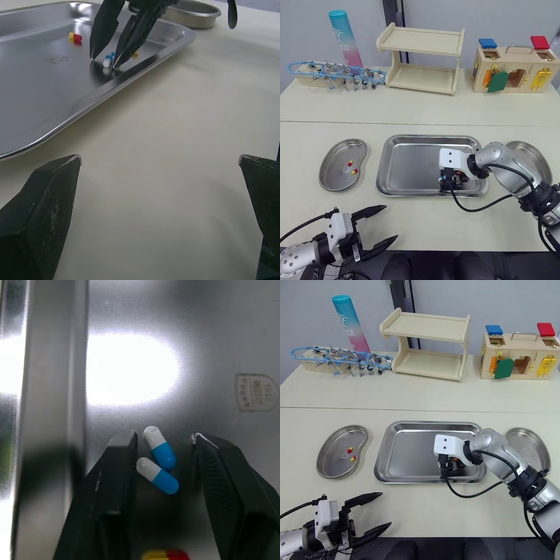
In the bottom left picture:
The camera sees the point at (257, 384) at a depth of 0.113 metres.
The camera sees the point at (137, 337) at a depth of 0.113 metres.
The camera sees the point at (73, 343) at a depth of 0.110 metres.
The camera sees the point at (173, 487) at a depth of 0.100 metres.
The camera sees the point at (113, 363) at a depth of 0.110 metres.
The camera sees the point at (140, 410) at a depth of 0.107 metres.
